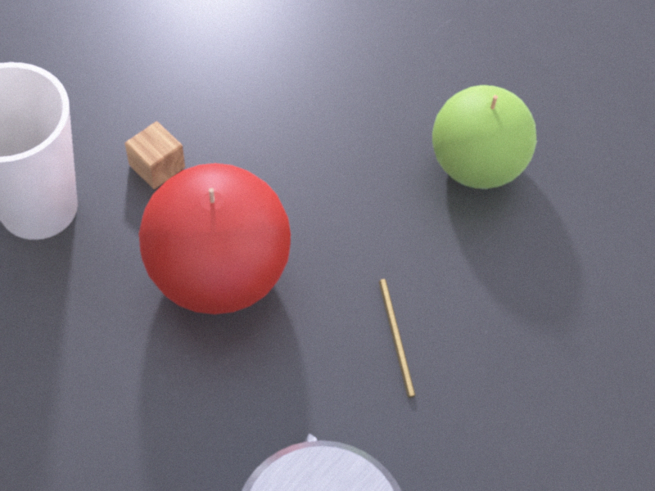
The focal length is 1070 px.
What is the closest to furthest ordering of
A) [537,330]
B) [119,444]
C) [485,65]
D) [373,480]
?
[373,480]
[119,444]
[537,330]
[485,65]

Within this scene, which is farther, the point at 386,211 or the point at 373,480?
the point at 386,211

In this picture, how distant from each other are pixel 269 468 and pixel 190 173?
0.187 m

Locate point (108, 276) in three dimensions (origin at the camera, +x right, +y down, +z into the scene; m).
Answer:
(-0.127, 0.018, 0.620)

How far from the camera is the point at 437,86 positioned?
2.309 ft

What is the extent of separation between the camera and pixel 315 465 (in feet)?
1.489

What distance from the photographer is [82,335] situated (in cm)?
60.0

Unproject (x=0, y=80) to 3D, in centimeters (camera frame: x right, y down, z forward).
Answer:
(-17.9, -9.0, 58.4)

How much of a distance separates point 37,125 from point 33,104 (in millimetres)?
17

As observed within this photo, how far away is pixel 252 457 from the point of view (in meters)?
0.568

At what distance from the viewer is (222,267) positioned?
0.554m

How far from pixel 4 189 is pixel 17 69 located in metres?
0.066

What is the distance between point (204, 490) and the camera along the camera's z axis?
558 millimetres

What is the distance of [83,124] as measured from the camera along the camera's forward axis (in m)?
0.675

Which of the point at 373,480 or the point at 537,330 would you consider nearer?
the point at 373,480

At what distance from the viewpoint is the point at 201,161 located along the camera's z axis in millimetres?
665

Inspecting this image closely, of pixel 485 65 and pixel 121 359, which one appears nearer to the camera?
pixel 121 359

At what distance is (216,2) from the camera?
0.733 metres

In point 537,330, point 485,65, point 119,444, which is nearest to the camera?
point 119,444

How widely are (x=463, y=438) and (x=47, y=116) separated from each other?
292mm

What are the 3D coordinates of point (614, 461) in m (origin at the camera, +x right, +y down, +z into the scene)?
(0.155, 0.116, 0.577)

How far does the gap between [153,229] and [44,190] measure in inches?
2.75

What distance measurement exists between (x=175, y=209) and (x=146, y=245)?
0.027 meters
